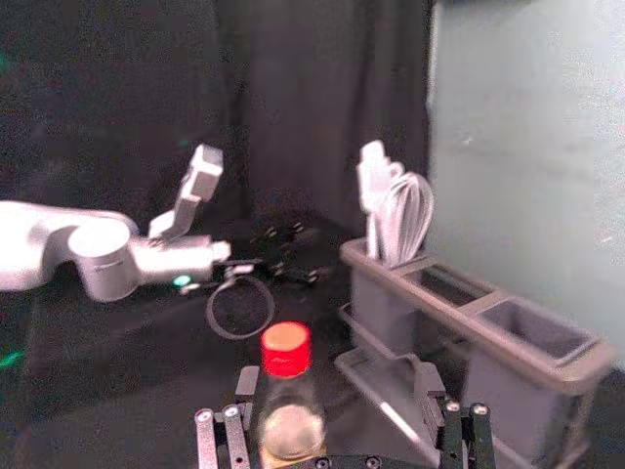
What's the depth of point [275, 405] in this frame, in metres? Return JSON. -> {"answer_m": 0.246}
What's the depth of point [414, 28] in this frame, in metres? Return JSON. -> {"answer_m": 0.885}
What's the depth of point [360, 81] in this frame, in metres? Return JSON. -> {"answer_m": 0.919}
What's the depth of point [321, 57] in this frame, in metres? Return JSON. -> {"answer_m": 0.872}
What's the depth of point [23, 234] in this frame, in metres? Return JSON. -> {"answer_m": 0.412}
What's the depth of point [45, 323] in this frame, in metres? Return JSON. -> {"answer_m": 0.569}
